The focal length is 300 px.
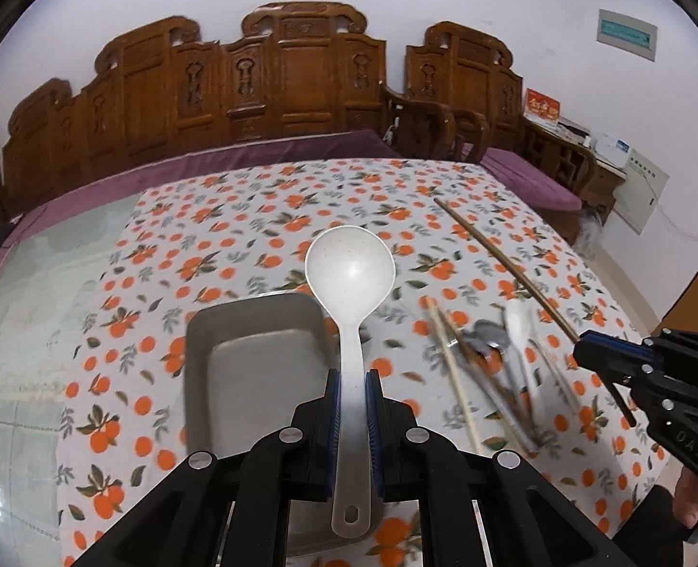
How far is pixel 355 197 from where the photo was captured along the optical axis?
505 millimetres

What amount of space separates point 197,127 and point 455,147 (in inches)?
39.61

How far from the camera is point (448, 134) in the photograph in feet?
2.33

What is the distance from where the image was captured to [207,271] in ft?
1.16

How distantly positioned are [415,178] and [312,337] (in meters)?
0.45

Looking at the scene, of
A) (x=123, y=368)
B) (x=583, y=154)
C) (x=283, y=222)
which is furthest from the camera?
(x=583, y=154)

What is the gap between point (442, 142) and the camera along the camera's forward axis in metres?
0.73

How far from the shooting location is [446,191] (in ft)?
1.85

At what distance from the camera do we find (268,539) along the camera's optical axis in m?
0.04

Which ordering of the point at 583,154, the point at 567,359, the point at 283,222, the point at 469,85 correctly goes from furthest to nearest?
the point at 469,85 → the point at 583,154 → the point at 283,222 → the point at 567,359

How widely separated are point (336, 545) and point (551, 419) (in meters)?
0.24

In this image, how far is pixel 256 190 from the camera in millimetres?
514

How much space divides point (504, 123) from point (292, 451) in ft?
5.61

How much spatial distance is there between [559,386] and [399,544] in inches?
9.49

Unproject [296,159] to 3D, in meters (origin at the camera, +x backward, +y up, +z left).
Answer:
(-0.911, 0.413, 0.172)

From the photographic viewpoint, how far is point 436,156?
0.78 metres

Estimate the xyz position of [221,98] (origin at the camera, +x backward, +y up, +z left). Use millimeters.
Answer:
(-958, 769, 521)

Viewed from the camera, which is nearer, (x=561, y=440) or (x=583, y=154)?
(x=561, y=440)

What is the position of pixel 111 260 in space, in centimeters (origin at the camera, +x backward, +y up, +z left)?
(-36.3, 4.6, 38.3)

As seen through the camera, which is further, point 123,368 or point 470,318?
point 470,318

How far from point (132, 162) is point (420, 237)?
1271mm

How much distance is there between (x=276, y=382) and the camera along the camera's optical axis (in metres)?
0.25

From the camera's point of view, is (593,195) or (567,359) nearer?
(567,359)
